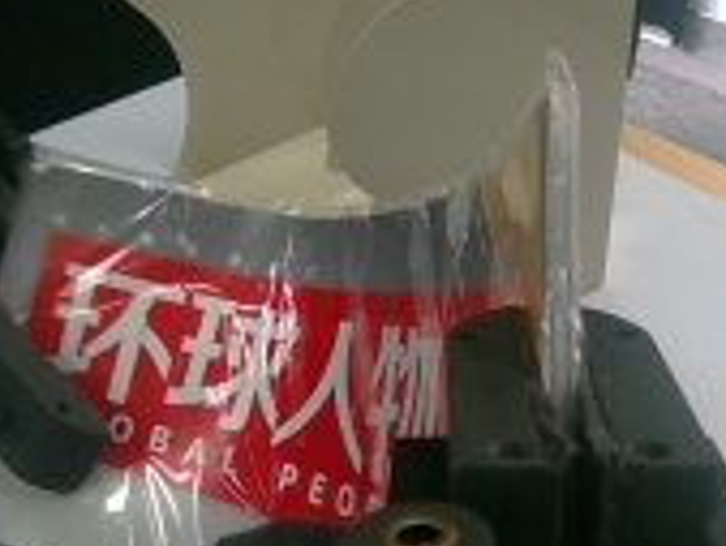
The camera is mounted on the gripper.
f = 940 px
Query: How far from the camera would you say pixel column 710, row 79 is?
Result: Roughly 1905 millimetres.
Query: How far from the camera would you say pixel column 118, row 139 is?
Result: Roughly 587 millimetres.
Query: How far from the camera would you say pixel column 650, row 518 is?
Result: Roughly 75 millimetres.
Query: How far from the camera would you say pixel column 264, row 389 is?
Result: Roughly 205 millimetres.
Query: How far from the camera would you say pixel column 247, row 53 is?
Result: Roughly 508 millimetres.
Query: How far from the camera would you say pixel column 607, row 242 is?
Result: Roughly 426 millimetres.
